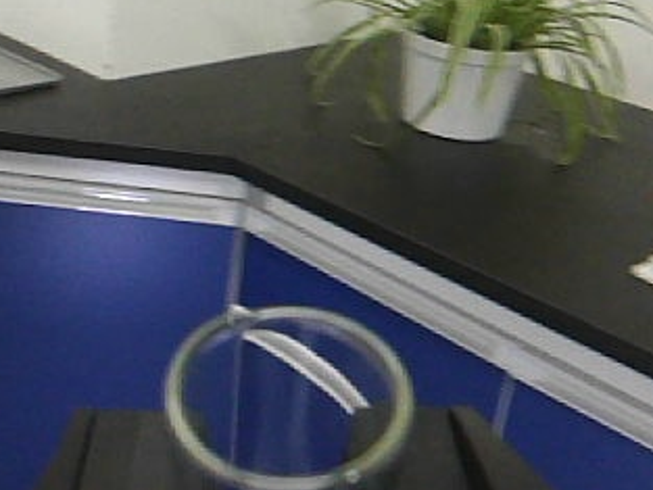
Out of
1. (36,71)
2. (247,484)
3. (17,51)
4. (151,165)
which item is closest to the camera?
(247,484)

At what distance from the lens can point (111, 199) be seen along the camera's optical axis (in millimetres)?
1265

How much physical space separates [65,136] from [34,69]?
221mm

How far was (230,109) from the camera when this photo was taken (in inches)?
54.02

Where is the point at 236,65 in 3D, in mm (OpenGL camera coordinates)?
(-137, 274, -1558)

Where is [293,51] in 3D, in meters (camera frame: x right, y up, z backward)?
(-0.055, 0.318, -1.673)

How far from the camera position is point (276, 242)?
1259 millimetres

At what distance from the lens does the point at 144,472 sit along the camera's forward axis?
10.6 centimetres

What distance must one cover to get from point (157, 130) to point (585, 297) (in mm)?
559

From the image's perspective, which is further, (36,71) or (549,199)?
(36,71)

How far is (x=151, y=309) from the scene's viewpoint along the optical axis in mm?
1340

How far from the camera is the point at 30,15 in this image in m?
1.484

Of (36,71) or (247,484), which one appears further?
(36,71)

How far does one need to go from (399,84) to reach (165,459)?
58.86 inches

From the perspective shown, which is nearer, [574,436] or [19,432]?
[574,436]

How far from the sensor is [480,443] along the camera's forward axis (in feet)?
0.360

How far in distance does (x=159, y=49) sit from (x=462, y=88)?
438 mm

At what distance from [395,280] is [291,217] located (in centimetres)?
15.9

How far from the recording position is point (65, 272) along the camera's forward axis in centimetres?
130.6

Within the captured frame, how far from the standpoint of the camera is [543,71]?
1471 mm

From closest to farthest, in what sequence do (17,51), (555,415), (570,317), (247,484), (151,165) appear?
1. (247,484)
2. (570,317)
3. (555,415)
4. (151,165)
5. (17,51)

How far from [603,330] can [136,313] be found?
625mm

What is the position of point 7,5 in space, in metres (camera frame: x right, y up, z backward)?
(-0.478, 0.360, -1.513)
